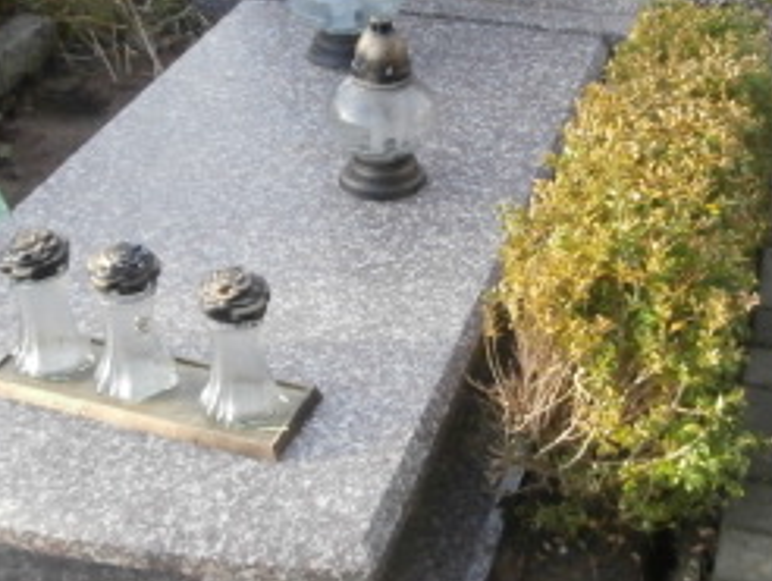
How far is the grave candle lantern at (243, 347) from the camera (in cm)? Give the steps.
Endpoints: (242, 266), (242, 426)
True size ≈ 18.9 cm
Size in pixels = 426 - 266 = 160 px
Focal length ≈ 1390 px
Distance from the camera = focal length * true size / size in pixels = 1390 * 18.9 / 160 = 164.2 cm
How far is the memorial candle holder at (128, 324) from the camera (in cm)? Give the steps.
Endpoints: (128, 242), (138, 403)
True size ≈ 18.5 cm
Size in pixels = sqrt((138 - 128)^2 + (403 - 242)^2) = 161 px
Distance from the camera = focal length * true size / size in pixels = 1390 * 18.5 / 161 = 159.7 cm
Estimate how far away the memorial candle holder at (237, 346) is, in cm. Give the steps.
Endpoints: (241, 266), (241, 426)
True size ≈ 19.0 cm
Size in pixels = 426 - 266 = 160 px
Distance from the camera = focal length * true size / size in pixels = 1390 * 19.0 / 160 = 165.1 cm
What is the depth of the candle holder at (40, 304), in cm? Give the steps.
Endpoints: (26, 229), (56, 380)
True size ≈ 18.7 cm
Size in pixels = sqrt((56 - 26)^2 + (380 - 229)^2) = 154 px
Distance from the camera = focal length * true size / size in pixels = 1390 * 18.7 / 154 = 168.8 cm
